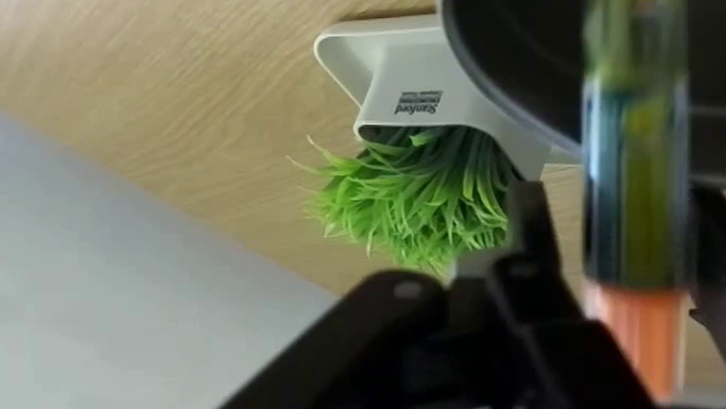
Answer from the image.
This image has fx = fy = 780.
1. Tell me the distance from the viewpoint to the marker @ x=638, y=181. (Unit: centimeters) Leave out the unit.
12.7
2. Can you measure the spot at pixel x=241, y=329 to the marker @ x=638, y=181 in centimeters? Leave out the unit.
83.5
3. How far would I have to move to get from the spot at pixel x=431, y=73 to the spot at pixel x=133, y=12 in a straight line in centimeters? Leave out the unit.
20.0
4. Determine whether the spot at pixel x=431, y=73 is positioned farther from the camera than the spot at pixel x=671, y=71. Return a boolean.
true
